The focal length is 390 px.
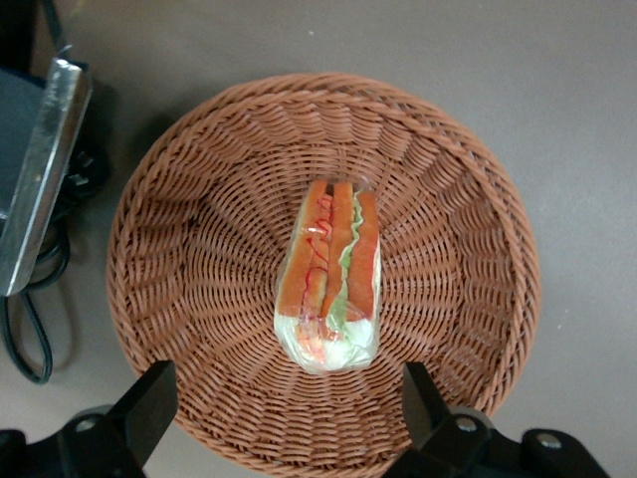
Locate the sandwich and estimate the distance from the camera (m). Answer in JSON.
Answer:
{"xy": [333, 278], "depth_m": 0.196}

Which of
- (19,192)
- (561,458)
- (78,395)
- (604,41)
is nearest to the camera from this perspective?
(561,458)

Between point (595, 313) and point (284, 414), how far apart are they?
261 millimetres

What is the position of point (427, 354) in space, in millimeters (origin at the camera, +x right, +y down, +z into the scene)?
(84, 87, 305)

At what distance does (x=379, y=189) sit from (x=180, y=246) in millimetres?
159

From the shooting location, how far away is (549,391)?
317mm

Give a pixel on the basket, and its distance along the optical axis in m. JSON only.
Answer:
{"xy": [199, 248], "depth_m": 0.302}

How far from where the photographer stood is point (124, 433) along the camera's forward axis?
11.2cm

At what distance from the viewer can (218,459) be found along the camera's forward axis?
1.195ft

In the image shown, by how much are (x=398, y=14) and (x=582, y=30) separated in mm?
121

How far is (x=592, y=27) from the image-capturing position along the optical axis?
25.3cm

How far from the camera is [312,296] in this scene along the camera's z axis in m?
0.187

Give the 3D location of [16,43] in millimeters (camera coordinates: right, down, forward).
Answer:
(-220, -145, 278)

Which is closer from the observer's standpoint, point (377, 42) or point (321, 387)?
point (377, 42)

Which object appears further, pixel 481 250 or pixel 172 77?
pixel 172 77

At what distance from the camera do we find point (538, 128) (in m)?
0.270

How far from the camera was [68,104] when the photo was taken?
214 mm

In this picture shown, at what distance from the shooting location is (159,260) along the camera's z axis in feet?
0.953

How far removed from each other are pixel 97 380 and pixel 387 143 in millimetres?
333
